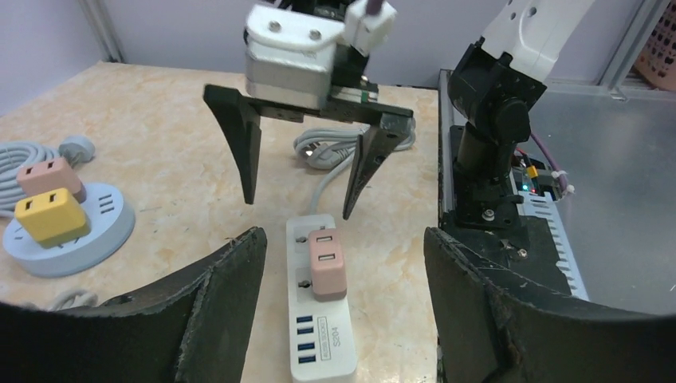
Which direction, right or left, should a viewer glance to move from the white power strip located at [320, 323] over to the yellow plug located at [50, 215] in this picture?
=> left
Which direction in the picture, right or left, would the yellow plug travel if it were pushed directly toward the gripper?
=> right
